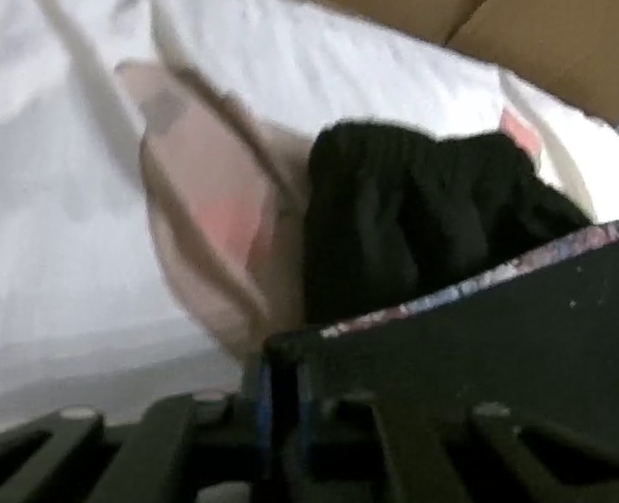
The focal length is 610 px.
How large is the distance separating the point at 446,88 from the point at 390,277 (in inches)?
8.85

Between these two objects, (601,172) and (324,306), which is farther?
(601,172)

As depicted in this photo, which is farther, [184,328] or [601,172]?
[601,172]

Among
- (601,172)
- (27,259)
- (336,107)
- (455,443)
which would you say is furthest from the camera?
(601,172)

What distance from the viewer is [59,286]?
0.702ft

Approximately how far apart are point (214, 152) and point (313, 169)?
0.049 m

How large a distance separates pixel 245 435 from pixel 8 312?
14.1 cm

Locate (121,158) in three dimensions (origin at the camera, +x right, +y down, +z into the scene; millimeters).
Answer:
(-82, -40, 254)

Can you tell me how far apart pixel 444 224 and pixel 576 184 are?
0.222 meters

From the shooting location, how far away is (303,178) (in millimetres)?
302

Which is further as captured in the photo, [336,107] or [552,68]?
[552,68]

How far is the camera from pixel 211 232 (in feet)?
0.843

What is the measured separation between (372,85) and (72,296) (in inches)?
9.52

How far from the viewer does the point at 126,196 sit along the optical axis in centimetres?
24.7

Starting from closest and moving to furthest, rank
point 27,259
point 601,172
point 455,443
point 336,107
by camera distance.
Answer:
1. point 455,443
2. point 27,259
3. point 336,107
4. point 601,172

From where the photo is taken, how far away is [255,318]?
0.252 m

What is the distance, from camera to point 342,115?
1.133 feet

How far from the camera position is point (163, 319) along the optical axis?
232 millimetres

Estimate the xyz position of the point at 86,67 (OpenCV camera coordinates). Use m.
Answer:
(-0.106, -0.087, 0.265)

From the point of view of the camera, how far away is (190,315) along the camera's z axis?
9.42 inches

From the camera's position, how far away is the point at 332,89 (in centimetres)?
35.5

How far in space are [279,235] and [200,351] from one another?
71 millimetres

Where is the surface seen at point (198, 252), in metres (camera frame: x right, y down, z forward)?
(-0.047, 0.001, 0.253)
